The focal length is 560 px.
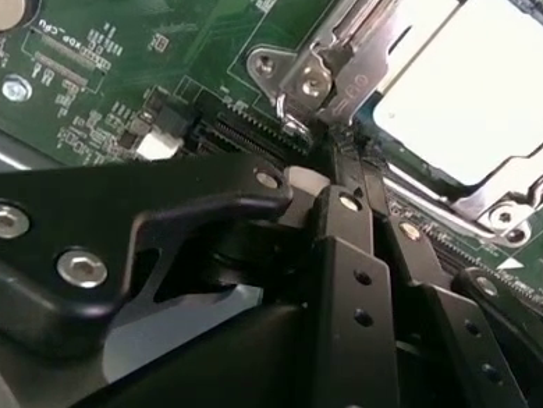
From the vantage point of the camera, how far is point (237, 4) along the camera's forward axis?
13.7cm

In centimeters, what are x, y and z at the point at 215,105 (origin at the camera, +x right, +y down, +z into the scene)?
(-1.5, -2.7, 15.0)

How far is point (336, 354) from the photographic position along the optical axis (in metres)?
0.073

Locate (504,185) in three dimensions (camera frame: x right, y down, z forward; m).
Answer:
(0.066, -0.005, 0.152)

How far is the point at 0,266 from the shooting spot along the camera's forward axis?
0.221 ft

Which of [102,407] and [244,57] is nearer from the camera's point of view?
[102,407]

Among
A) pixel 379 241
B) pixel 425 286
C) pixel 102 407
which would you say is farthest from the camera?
pixel 379 241

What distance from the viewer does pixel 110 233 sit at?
8.0 centimetres

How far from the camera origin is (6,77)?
154 mm

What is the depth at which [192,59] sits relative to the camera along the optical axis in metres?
0.146

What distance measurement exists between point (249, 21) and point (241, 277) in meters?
0.067

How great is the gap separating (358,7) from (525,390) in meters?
0.090

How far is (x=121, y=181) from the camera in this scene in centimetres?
9.1

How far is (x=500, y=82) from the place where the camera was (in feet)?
0.436

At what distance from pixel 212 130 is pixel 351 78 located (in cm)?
3.9

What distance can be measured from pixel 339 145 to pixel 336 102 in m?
0.011

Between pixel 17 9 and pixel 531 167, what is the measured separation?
0.139 m

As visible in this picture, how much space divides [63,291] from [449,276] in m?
0.080

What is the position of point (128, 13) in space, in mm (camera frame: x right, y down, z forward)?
(-36, -48, 141)

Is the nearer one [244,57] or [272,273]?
[272,273]

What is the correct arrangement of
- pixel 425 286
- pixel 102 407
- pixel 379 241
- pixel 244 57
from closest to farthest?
pixel 102 407 → pixel 425 286 → pixel 379 241 → pixel 244 57

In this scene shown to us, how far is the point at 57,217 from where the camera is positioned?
7.8cm

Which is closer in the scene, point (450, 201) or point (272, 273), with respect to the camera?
point (272, 273)
